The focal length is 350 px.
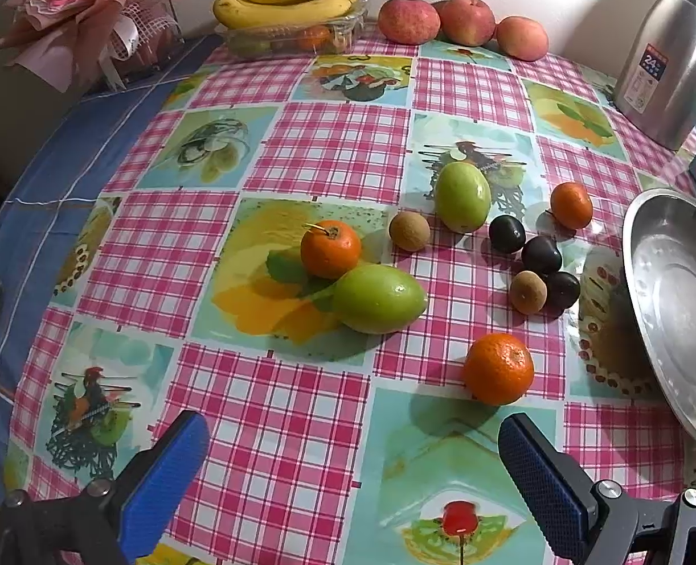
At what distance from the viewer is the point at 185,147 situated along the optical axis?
0.986 feet

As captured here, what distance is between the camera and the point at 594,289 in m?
0.208

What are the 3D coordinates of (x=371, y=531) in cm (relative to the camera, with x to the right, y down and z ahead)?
(1.2, 12.7, 14.6)

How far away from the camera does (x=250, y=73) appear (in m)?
0.354

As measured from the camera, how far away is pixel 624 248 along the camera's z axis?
0.609 ft

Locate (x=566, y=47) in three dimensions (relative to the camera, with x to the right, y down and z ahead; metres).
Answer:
(0.325, -0.366, 0.363)

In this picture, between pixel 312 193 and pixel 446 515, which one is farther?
pixel 312 193

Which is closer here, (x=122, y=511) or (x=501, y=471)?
(x=122, y=511)

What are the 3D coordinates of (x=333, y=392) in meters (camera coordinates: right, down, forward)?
(-0.008, 0.061, 0.188)

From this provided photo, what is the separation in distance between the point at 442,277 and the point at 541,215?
0.105 meters

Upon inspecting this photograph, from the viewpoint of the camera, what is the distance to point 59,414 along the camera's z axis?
180 mm

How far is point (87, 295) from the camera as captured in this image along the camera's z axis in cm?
23.1

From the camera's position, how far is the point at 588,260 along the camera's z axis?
0.219 meters

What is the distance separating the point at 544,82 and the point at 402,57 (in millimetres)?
178

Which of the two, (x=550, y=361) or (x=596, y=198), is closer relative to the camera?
(x=550, y=361)

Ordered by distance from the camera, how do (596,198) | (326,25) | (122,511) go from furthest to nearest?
(326,25) > (596,198) > (122,511)

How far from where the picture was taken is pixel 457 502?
151 millimetres

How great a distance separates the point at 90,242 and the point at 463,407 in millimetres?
331

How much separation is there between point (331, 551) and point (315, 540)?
0.010 metres

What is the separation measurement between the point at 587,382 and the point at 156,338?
0.937 feet

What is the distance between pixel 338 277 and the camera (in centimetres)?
21.1

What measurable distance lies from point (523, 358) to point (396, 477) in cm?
9.2

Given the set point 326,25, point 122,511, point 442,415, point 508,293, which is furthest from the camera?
point 326,25
